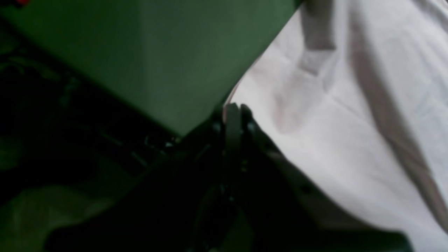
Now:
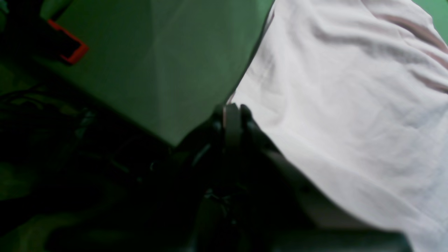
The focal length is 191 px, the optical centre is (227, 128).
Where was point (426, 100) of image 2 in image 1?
out of view
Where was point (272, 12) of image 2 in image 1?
out of view
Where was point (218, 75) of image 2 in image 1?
[230, 30]
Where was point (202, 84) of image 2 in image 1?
[208, 42]
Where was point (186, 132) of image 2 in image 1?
[184, 110]
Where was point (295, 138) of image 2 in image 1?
[327, 122]
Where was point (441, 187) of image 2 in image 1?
out of view
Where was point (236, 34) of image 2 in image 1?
out of view
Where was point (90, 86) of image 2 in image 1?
[41, 37]
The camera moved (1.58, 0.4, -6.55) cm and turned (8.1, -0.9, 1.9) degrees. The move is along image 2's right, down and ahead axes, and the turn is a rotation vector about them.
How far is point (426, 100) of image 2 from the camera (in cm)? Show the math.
Same point in image 1: out of view, so can't triangulate
Estimated depth ≈ 31.1 cm
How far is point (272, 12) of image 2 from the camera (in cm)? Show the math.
Same point in image 1: out of view, so can't triangulate
Estimated depth ≈ 27.4 cm
